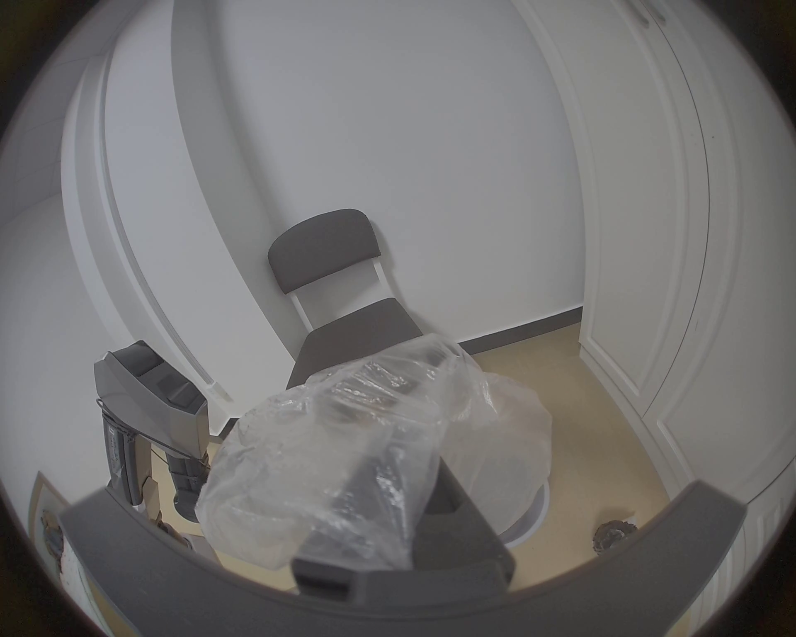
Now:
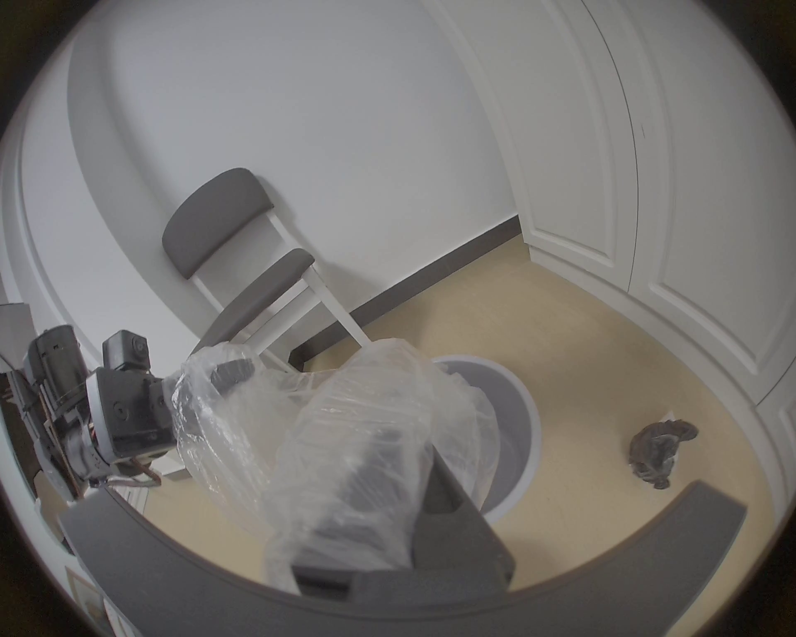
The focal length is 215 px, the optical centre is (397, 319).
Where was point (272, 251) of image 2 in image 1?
[364, 289]
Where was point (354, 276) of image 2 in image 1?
[429, 327]
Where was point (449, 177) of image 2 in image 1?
[534, 265]
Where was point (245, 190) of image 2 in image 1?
[358, 233]
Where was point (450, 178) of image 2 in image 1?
[534, 266]
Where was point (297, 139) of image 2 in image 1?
[415, 199]
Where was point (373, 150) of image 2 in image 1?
[478, 229]
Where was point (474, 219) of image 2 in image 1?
[542, 303]
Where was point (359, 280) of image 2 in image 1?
[432, 331]
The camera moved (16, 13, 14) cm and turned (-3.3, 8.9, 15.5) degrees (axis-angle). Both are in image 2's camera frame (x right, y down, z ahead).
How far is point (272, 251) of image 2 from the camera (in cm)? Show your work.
Match in image 1: (364, 289)
Lens distortion: too large to triangulate
Depth by eye ≈ 68.6 cm
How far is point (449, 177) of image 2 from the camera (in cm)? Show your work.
Match in image 1: (534, 265)
Lens distortion: too large to triangulate
Depth by eye ≈ 69.7 cm
